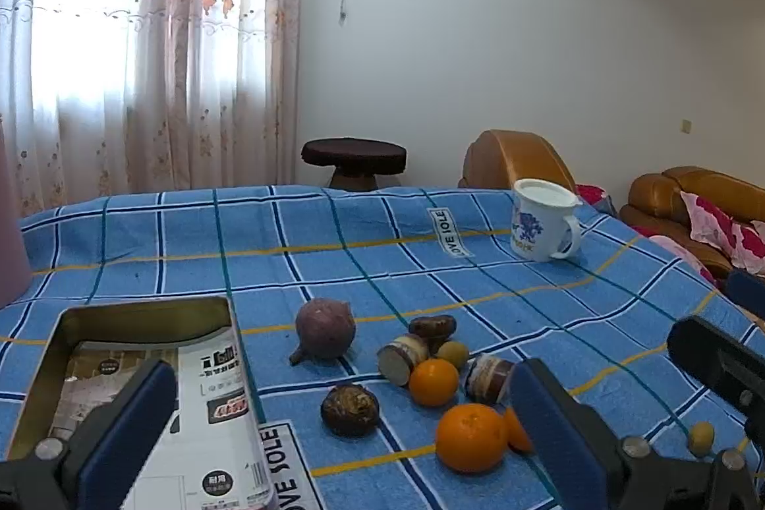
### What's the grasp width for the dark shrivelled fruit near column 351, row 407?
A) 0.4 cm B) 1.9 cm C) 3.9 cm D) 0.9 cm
C)

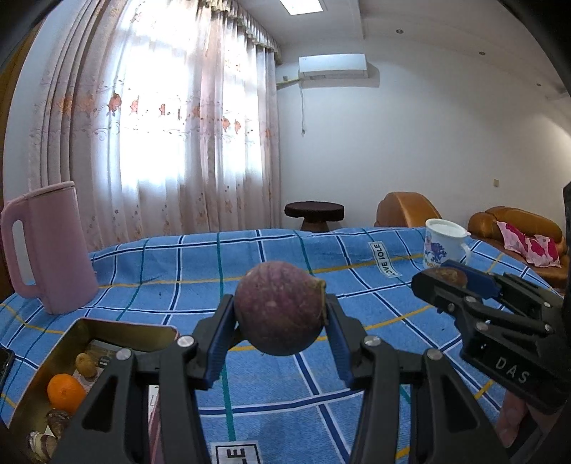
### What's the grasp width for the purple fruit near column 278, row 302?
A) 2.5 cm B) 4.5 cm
B)

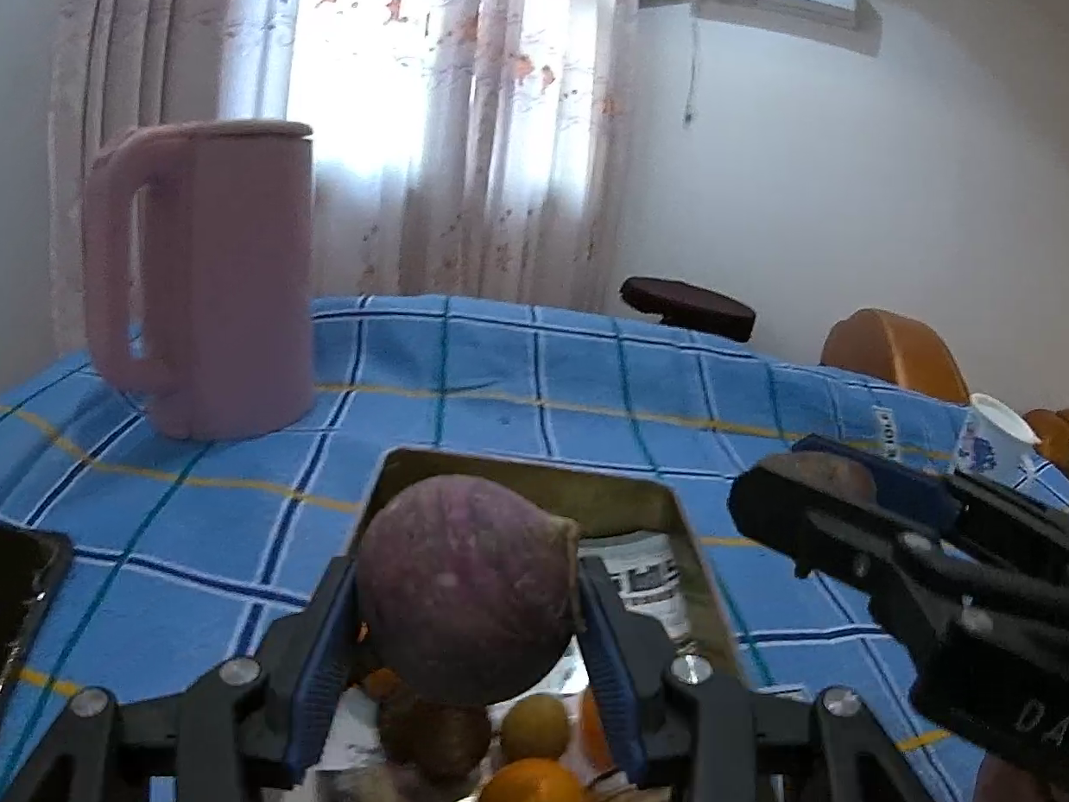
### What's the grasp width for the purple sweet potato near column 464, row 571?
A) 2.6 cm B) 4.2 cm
B)

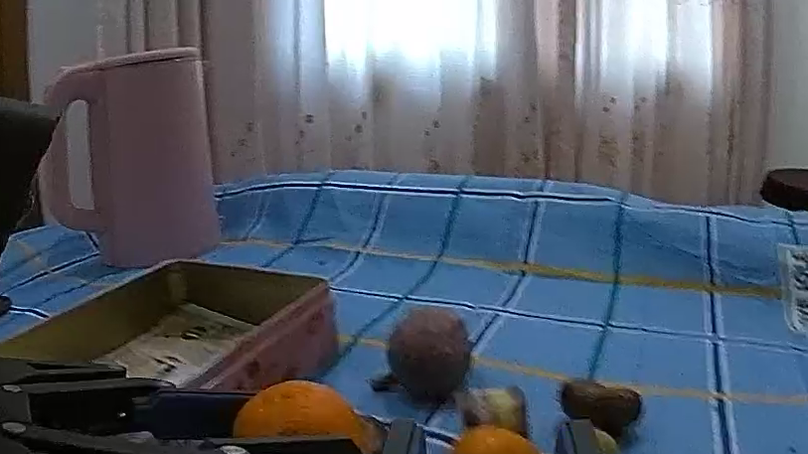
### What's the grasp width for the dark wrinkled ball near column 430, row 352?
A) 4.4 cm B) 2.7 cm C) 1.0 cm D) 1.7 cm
A)

